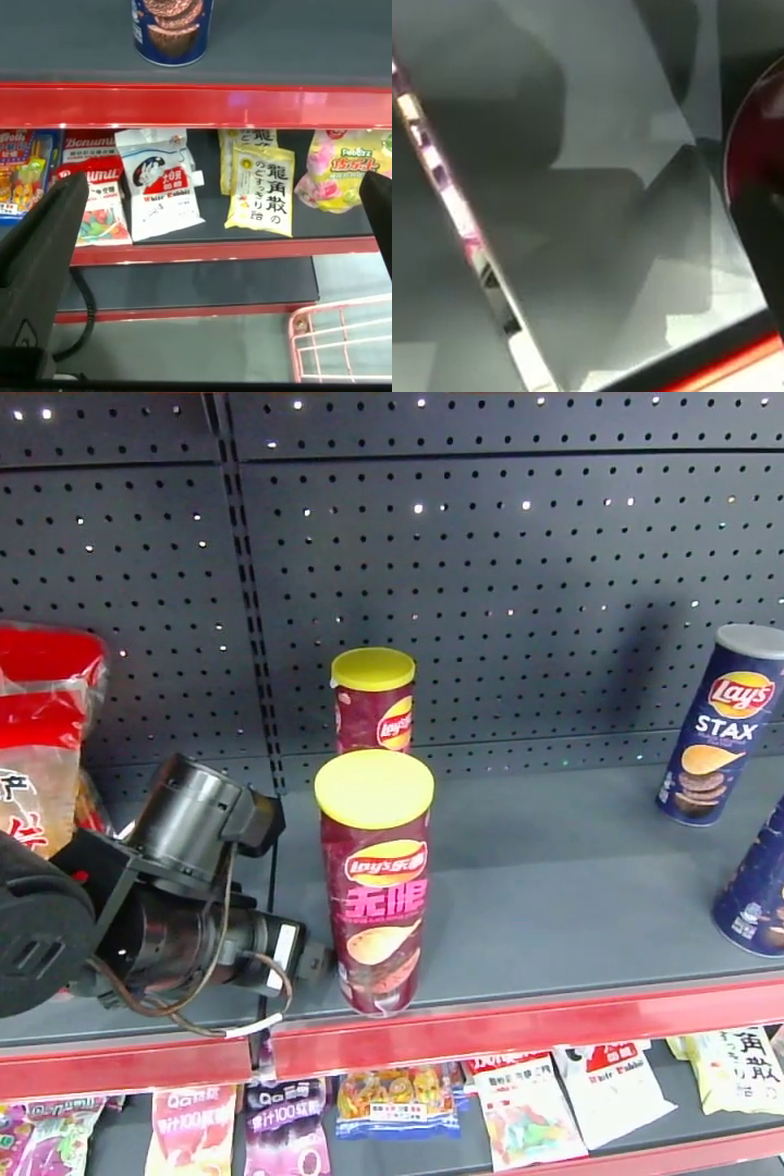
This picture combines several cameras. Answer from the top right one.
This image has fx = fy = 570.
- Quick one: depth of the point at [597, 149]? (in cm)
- approximately 14.9 centimetres
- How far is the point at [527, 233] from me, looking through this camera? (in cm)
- approximately 14.5 centimetres
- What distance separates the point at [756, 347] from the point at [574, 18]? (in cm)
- approximately 9.6 centimetres
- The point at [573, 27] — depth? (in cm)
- approximately 14.8 centimetres
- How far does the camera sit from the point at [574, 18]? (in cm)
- approximately 14.8 centimetres
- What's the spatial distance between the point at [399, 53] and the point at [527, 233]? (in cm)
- approximately 5.5 centimetres
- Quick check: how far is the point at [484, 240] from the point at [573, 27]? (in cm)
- approximately 5.8 centimetres
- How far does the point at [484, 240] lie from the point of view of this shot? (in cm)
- approximately 14.2 centimetres
